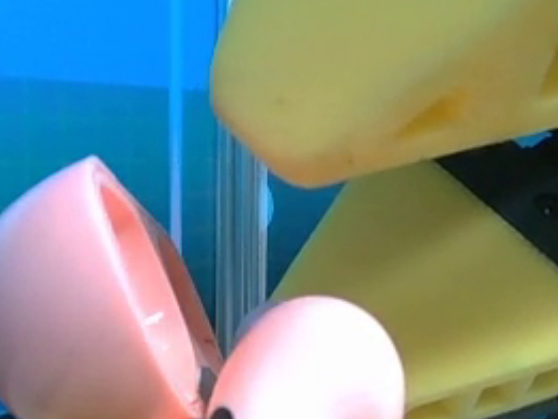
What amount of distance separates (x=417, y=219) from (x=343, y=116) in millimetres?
80

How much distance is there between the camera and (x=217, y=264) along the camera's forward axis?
852 mm

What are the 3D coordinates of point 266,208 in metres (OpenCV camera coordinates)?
(-0.013, -0.001, 0.844)

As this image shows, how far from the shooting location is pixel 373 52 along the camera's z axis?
0.06 meters

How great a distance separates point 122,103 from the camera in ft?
2.42

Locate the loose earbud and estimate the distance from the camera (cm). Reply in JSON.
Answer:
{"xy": [308, 370], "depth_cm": 6.1}

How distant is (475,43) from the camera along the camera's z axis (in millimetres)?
60

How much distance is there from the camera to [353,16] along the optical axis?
0.213 ft

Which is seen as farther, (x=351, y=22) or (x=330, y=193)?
(x=330, y=193)

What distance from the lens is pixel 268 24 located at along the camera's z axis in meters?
0.07

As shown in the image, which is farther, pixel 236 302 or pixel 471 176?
pixel 236 302

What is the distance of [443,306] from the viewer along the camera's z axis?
133 mm

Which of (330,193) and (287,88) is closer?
(287,88)

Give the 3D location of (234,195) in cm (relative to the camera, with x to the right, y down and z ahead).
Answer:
(-4.5, -1.4, 84.2)

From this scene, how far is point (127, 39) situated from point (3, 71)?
0.14 m

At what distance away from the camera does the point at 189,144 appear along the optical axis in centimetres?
81.2

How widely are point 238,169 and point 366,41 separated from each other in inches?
30.56

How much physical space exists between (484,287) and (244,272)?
717 mm
